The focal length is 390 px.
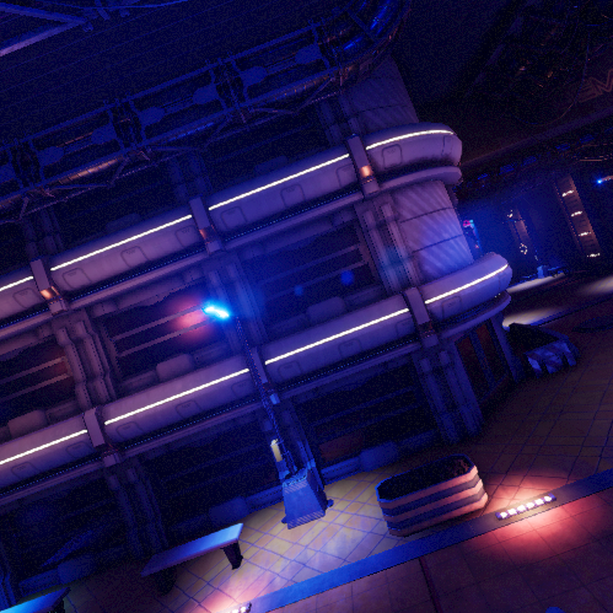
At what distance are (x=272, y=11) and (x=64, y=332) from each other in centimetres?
1089

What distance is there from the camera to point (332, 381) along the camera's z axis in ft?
40.4

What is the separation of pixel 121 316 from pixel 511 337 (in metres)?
17.3

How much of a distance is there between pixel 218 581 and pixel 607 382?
39.3ft

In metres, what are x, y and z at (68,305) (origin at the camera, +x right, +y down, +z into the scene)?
(-7.00, -0.08, 11.86)

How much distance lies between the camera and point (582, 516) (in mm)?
7177

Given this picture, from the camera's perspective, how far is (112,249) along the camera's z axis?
11.5 meters

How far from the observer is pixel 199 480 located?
1283cm

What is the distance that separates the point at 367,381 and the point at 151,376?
676cm

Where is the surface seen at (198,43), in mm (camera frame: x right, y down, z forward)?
(-2792, -6852, 9935)

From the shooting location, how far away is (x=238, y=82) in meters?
9.62

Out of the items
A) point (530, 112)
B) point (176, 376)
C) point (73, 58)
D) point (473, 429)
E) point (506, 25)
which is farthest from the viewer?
point (530, 112)

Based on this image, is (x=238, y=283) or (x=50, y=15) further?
(x=238, y=283)

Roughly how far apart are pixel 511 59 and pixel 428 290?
13.3 metres

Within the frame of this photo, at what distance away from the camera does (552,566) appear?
6.46 metres

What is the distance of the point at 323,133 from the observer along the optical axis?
12120 millimetres

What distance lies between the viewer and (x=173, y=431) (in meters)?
11.9

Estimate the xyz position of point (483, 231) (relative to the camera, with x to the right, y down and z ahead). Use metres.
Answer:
(21.99, -9.40, 47.49)

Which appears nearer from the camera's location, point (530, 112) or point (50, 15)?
point (50, 15)

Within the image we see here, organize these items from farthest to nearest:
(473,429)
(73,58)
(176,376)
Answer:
(176,376) → (473,429) → (73,58)

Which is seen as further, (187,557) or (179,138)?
(187,557)

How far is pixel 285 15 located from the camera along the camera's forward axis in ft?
32.7

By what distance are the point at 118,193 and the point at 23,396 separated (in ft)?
23.6
